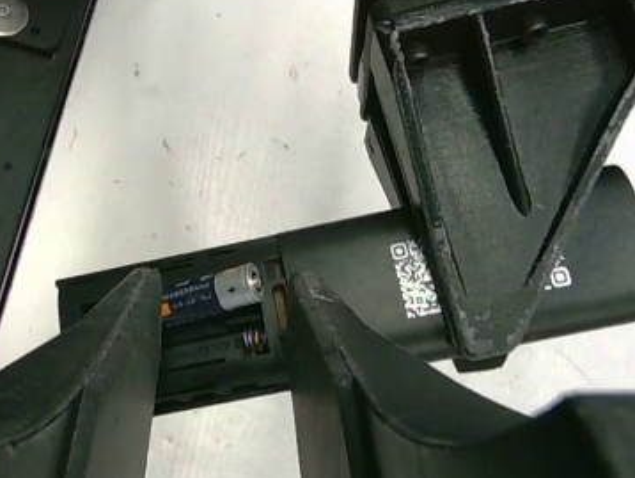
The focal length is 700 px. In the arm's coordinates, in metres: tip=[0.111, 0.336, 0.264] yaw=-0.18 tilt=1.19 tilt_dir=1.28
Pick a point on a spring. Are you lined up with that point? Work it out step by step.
Spring: pixel (249, 342)
Going straight down, the gripper lands at: (195, 307)
Offset right in the image ~ 0.013 m
Offset up in the image ~ -0.008 m
Image right, in the arm's axes = (cos(yaw), sin(yaw)) = (cos(-0.18), sin(-0.18)) = (0.984, -0.179)
Image up, in the arm's axes = (-sin(yaw), cos(yaw)) = (0.179, 0.984)
Move = offset right * image right + offset up * image up = 0.013 * (0.984, -0.179) + (-0.008) * (0.179, 0.984) = (0.011, -0.010) m
Target = tip + move = (0.111, 0.336) + (0.011, -0.010) = (0.122, 0.326) m
Length of the move = sqrt(0.011**2 + (-0.010)**2) = 0.015 m
Lined up (within 0.02 m)? 0.015 < 0.02, so yes
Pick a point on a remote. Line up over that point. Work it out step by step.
Remote: pixel (605, 253)
Going straight down, the gripper lands at: (195, 307)
Offset right in the image ~ 0.092 m
Offset up in the image ~ 0.012 m
Image right, in the arm's axes = (cos(yaw), sin(yaw)) = (cos(-0.18), sin(-0.18)) = (0.984, -0.179)
Image up, in the arm's axes = (-sin(yaw), cos(yaw)) = (0.179, 0.984)
Move = offset right * image right + offset up * image up = 0.092 * (0.984, -0.179) + 0.012 * (0.179, 0.984) = (0.093, -0.005) m
Target = tip + move = (0.111, 0.336) + (0.093, -0.005) = (0.204, 0.331) m
Length of the move = sqrt(0.093**2 + (-0.005)**2) = 0.093 m
Already lined up (within 0.02 m)? 0.093 >= 0.02, so no
